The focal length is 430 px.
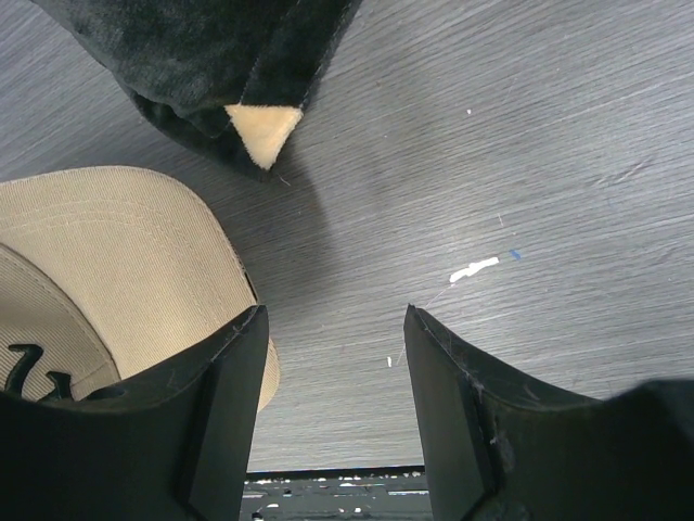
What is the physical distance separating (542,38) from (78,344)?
0.262 metres

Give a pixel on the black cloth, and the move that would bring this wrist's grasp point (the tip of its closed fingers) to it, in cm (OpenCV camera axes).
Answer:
(185, 55), offset (-7.2, -11.8, 5.3)

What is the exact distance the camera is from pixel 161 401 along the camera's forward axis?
0.225 ft

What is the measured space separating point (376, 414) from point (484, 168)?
196mm

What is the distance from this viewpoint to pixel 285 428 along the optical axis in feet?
1.187

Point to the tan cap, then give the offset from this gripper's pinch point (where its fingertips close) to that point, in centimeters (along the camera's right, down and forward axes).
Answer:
[99,250], offset (-10.9, -2.5, 4.5)

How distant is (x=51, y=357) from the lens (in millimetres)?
179

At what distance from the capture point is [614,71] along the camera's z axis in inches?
8.01

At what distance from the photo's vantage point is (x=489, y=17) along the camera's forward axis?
21.1 cm

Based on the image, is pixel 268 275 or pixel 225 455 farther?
pixel 268 275

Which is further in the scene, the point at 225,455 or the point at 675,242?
the point at 675,242

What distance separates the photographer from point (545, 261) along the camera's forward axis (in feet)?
0.808

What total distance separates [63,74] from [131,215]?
0.594ft

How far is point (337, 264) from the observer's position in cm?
28.8

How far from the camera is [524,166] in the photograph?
23.1 cm

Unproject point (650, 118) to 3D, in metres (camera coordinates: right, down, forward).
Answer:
(0.151, -0.072, 0.206)

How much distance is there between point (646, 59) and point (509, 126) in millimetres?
65

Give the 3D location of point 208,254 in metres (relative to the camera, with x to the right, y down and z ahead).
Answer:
(-0.061, -0.005, 0.195)

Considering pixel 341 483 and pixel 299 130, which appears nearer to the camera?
pixel 299 130
